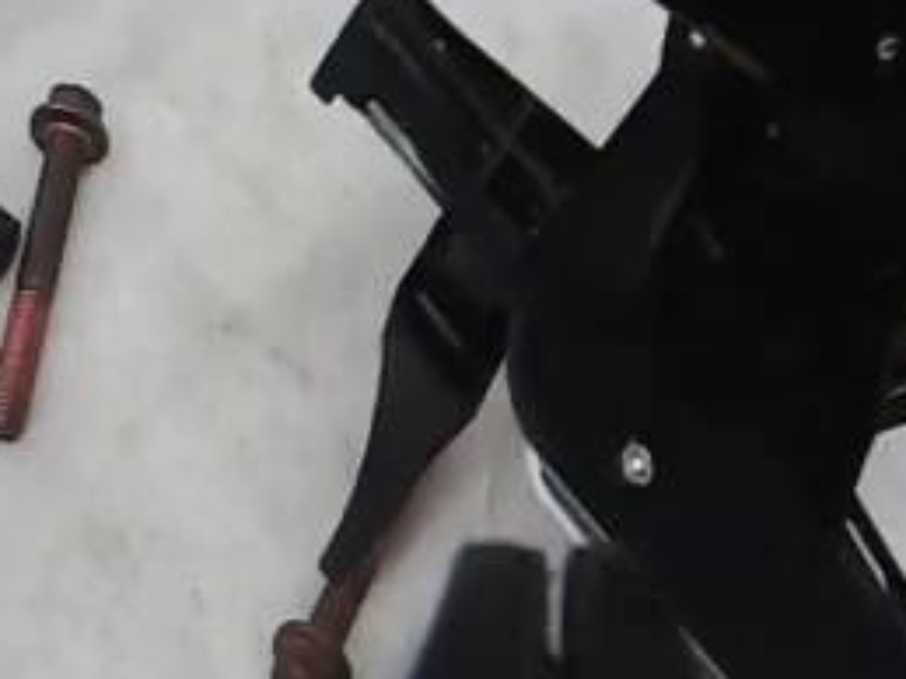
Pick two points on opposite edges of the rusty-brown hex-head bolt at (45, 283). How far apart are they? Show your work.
Actual size ~ 7.6 cm
Endpoints: (22, 432), (77, 90)
Size in the image = sqrt((77 - 22)**2 + (432 - 90)**2) = 346 px
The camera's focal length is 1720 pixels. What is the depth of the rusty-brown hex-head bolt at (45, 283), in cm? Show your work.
Depth = focal length * actual size / size in the image = 1720 * 7.6 / 346 = 37.8 cm
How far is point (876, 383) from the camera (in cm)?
23.9
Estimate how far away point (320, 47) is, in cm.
42.5
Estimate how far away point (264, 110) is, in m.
0.41
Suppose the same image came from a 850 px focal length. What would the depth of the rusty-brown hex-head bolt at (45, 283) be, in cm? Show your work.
Depth = focal length * actual size / size in the image = 850 * 7.6 / 346 = 18.7 cm
